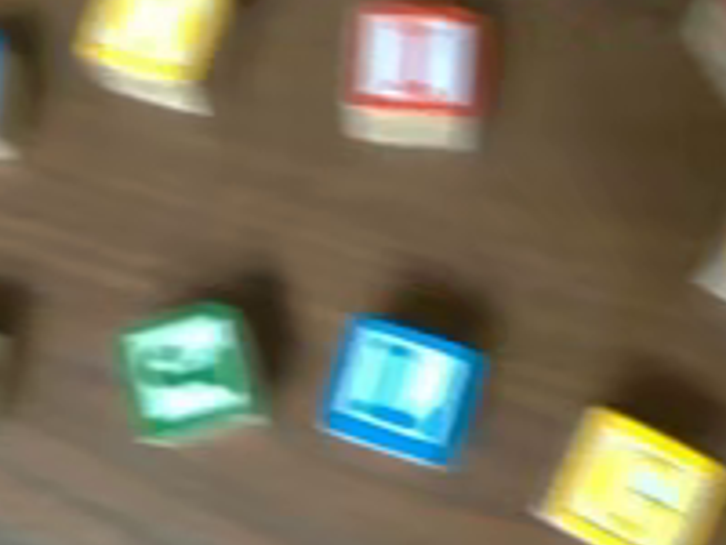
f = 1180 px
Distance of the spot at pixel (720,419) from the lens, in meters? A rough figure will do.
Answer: ~0.32 meters.
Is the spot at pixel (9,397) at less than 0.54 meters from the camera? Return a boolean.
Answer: True
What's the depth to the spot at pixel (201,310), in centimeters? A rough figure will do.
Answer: ~30 centimeters.
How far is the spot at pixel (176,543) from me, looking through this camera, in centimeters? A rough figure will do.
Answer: ~32 centimeters.
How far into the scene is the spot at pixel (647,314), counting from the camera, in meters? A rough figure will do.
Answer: ~0.33 meters.
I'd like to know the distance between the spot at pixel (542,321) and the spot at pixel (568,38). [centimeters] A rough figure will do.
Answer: ~8 centimeters.
